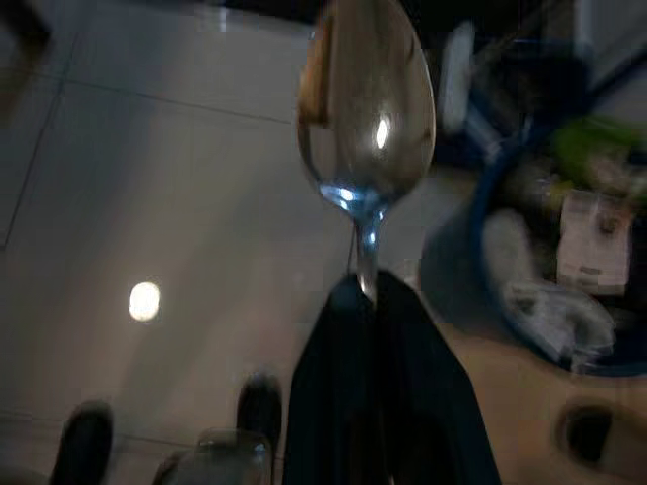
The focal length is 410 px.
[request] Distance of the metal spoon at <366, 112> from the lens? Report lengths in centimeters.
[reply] 11 cm
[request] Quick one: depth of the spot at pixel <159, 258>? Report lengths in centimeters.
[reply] 69 cm
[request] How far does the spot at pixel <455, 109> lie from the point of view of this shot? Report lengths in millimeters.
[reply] 695 mm
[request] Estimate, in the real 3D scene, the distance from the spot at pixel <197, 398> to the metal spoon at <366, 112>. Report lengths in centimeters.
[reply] 65 cm
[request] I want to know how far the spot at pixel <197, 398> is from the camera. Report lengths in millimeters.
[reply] 653 mm
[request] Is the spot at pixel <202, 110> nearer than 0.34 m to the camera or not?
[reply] nope
